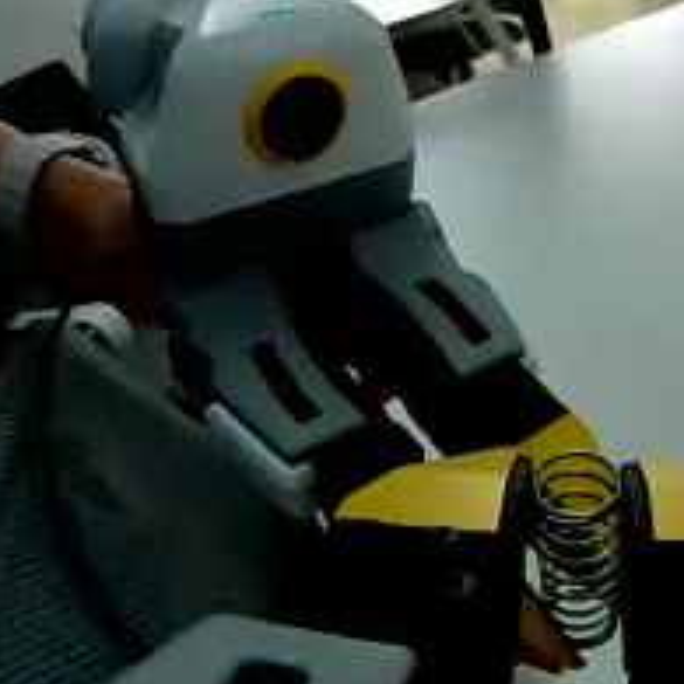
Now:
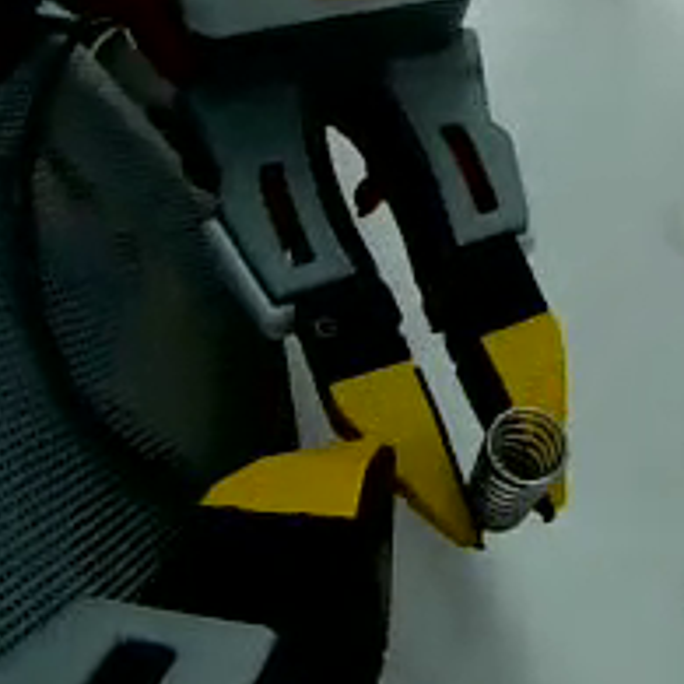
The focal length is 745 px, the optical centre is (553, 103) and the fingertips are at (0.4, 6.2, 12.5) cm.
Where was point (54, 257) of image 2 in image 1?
[89, 526]
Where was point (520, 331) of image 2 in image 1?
[546, 435]
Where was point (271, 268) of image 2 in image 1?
[279, 430]
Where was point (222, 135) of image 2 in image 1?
[206, 322]
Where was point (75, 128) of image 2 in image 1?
[78, 400]
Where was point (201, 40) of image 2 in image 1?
[171, 231]
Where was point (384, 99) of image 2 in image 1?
[356, 272]
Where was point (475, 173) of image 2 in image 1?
[460, 314]
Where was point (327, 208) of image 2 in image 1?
[324, 370]
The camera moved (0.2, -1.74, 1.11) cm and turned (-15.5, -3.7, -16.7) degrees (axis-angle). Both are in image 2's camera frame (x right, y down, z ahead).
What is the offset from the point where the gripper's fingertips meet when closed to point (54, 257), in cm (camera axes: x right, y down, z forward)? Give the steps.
Same point in image 1: (89, 526)
Lens distortion: too large to triangulate
Depth ≈ 23.3 cm
Right of the camera ≈ -19.0 cm
Down from the camera ≈ 5.9 cm
Offset = (right, down, depth) − fingertips = (-19.0, 5.9, 23.3) − (0.4, 6.2, 12.5) = (-19.4, -0.3, 10.8) cm
Would the fingertips close on that exact spot? no
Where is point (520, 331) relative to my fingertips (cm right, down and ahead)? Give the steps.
Same point in image 1: (546, 435)
Lens distortion: too large to triangulate
Depth ≈ 16.9 cm
Right of the camera = (x − centre x) × depth ÷ focal length = (520 − 553) × 16.9 ÷ 745 = -0.7 cm
Down from the camera = (y − centre y) × depth ÷ focal length = (331 − 103) × 16.9 ÷ 745 = 5.2 cm
Offset = (right, down, depth) − fingertips = (-0.7, 5.2, 16.9) − (0.4, 6.2, 12.5) = (-1.1, -1.0, 4.4) cm
Would the fingertips close on that exact spot? no
